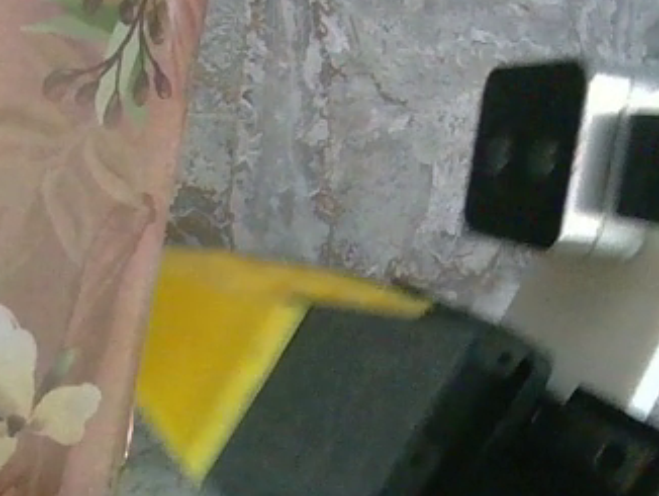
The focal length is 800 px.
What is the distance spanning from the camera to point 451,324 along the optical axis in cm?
14.7

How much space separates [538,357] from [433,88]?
6.82 inches

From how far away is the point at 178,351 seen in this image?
0.136 meters

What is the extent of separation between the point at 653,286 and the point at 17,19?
13.1cm

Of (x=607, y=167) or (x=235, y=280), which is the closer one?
(x=235, y=280)

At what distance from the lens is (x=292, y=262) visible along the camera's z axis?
0.808ft

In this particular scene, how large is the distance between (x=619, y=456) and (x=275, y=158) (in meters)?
0.141

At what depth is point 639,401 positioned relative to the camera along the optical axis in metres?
0.161

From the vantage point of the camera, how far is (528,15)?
36.9cm

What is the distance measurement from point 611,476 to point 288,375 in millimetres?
60

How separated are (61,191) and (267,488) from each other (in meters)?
0.066

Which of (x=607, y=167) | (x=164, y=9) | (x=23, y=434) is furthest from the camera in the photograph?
(x=607, y=167)

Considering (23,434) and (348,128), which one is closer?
(23,434)

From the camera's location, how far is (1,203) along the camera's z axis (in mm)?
95

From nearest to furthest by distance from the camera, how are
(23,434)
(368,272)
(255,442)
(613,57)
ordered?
(23,434)
(255,442)
(368,272)
(613,57)

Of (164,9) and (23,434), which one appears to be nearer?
(23,434)

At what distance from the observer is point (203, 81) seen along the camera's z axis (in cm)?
22.9

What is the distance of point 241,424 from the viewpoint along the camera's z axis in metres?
0.133

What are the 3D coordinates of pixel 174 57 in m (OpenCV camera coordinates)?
(-0.022, -0.027, 0.115)

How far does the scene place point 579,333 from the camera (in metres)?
0.176

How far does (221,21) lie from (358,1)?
66mm

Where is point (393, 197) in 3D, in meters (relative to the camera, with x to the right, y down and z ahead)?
(0.022, -0.018, 0.285)

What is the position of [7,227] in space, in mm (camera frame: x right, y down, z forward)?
(-40, -2, 95)
